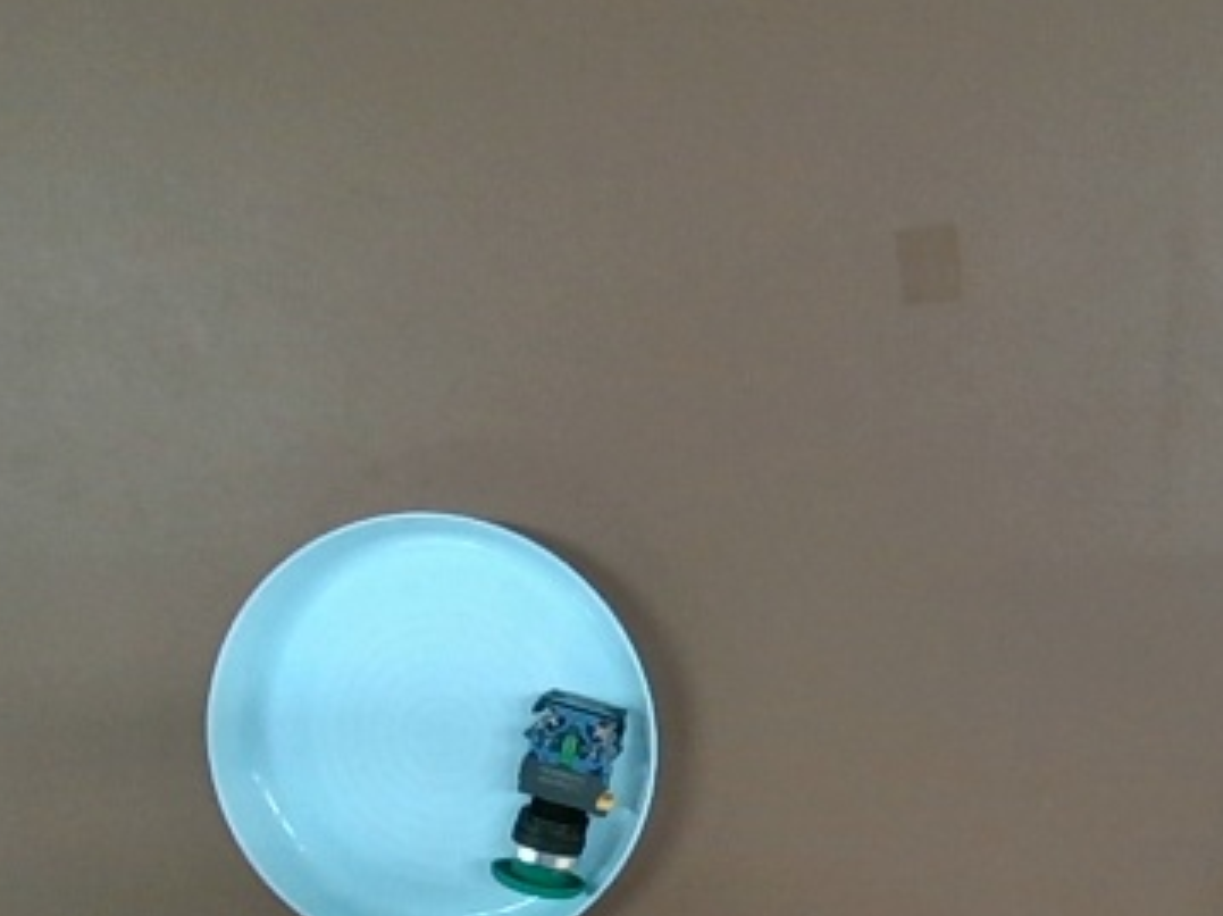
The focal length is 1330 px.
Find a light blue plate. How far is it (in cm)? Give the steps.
Position in the image: (390, 658)
Edges: (209, 738), (655, 738)
Apparent size = 655 − 209 = 446 px
Real size ≈ 18.3 cm
Distance from the camera = focal length × real size ÷ apparent size = 1330 × 18.3 ÷ 446 = 54.6 cm
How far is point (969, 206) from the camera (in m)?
0.51
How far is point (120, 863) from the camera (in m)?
0.56
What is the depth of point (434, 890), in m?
0.55
